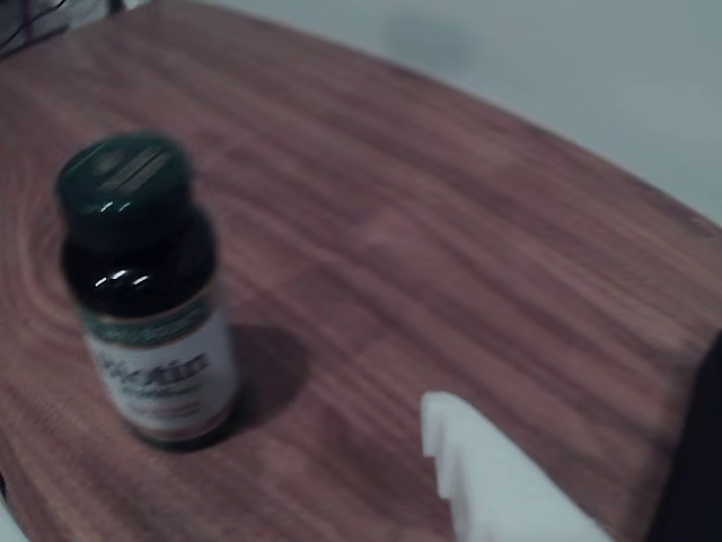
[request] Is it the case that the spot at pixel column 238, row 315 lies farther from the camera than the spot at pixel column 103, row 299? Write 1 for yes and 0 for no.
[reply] 1
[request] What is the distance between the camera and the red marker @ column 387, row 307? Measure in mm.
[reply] not in the image
